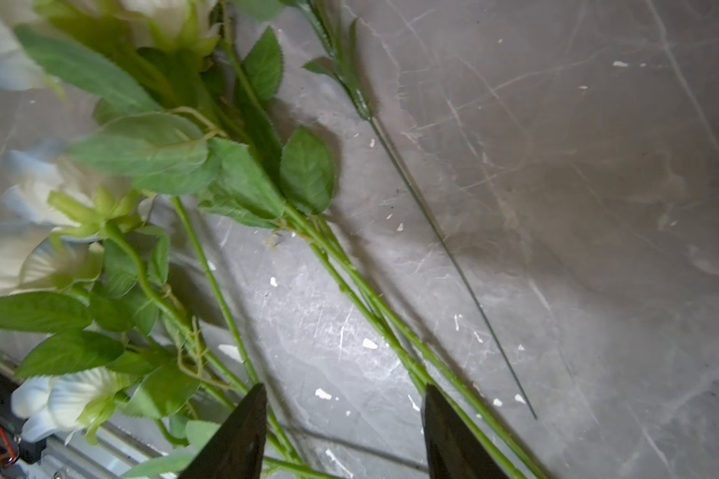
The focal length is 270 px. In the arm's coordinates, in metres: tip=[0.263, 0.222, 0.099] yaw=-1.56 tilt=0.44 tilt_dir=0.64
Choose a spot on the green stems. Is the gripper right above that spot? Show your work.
Green stems: pixel (379, 310)
Going straight down, the gripper lands at: (374, 316)
Offset right in the picture ≈ 0.003 m
Offset up in the picture ≈ 0.002 m
Picture right, in the arm's axes = (cos(yaw), sin(yaw)) = (cos(-1.56), sin(-1.56)) = (0.011, -1.000)
Picture up, in the arm's axes = (-sin(yaw), cos(yaw)) = (1.000, 0.011)
Move = offset right × picture right + offset up × picture up = 0.003 × (0.011, -1.000) + 0.002 × (1.000, 0.011) = (0.002, -0.003) m
New position = tip + move = (0.263, 0.222) + (0.002, -0.003) = (0.265, 0.219) m
Length of the move = √(0.002² + (-0.003)²) = 0.004 m
Lined up (within 0.02 m)? 0.004 < 0.02, so yes
